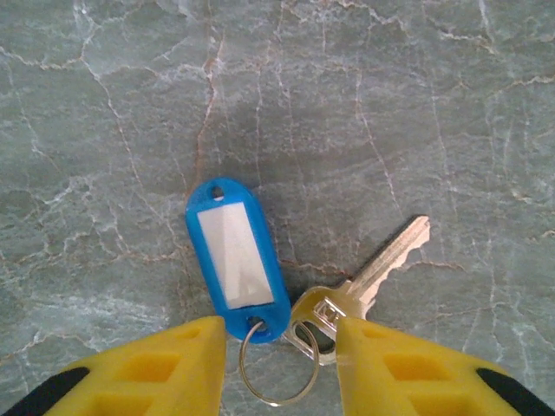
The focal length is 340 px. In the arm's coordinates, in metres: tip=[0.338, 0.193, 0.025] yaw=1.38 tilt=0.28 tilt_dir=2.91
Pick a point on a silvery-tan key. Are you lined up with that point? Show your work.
Silvery-tan key: pixel (373, 269)
Where the gripper would land: (282, 327)
Offset right in the image ≈ 0.027 m
Offset up in the image ≈ 0.015 m
Image right, in the arm's axes = (cos(yaw), sin(yaw)) = (cos(1.38), sin(1.38)) = (0.190, 0.982)
Image up, in the arm's axes = (-sin(yaw), cos(yaw)) = (-0.982, 0.190)
Move = offset right × image right + offset up × image up = 0.027 × (0.190, 0.982) + 0.015 × (-0.982, 0.190) = (-0.010, 0.029) m
Target = tip + move = (0.338, 0.193) + (-0.010, 0.029) = (0.328, 0.222) m
Length of the move = √((-0.010)² + 0.029²) = 0.031 m
Lined up (within 0.02 m)? 0.031 ≥ 0.02, so no
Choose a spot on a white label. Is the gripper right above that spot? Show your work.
White label: pixel (236, 257)
Where the gripper would land: (282, 327)
Offset right in the image ≈ -0.013 m
Offset up in the image ≈ 0.021 m
Image right, in the arm's axes = (cos(yaw), sin(yaw)) = (cos(1.38), sin(1.38)) = (0.190, 0.982)
Image up, in the arm's axes = (-sin(yaw), cos(yaw)) = (-0.982, 0.190)
Move = offset right × image right + offset up × image up = -0.013 × (0.190, 0.982) + 0.021 × (-0.982, 0.190) = (-0.023, -0.009) m
Target = tip + move = (0.338, 0.193) + (-0.023, -0.009) = (0.315, 0.184) m
Length of the move = √((-0.023)² + (-0.009)²) = 0.025 m
Lined up (within 0.02 m)? 0.025 ≥ 0.02, so no
